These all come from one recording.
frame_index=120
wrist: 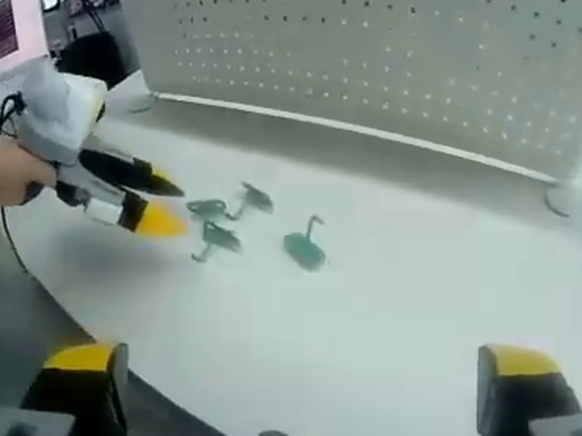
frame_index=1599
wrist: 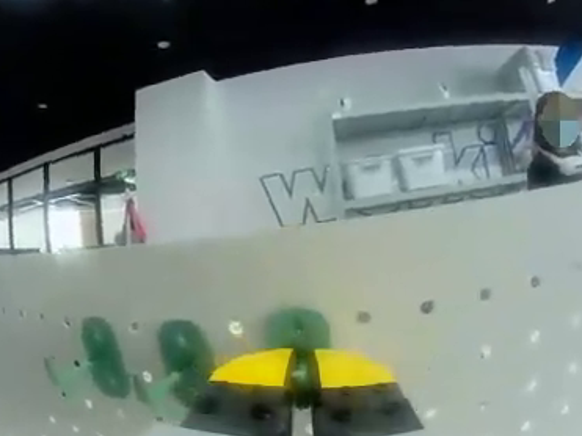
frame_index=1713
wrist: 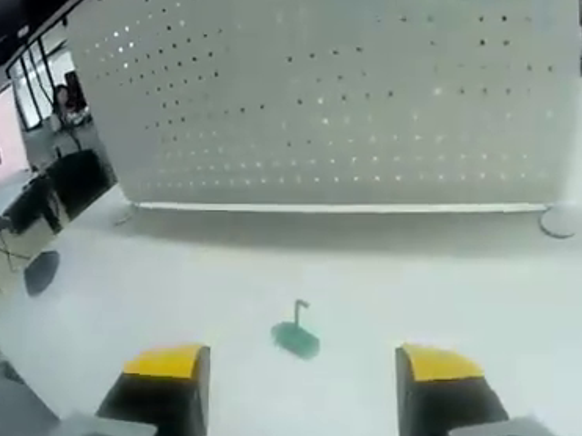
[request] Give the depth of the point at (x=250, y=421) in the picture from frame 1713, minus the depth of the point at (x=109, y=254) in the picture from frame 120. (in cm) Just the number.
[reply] -11.3
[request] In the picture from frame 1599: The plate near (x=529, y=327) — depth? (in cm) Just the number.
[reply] 10.9
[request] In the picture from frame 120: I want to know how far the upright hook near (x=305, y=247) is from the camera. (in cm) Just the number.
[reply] 31.7
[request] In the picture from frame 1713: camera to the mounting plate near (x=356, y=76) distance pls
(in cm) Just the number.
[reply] 32.1
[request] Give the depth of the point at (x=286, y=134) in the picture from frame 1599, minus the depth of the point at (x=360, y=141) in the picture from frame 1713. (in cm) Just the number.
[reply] 235.8
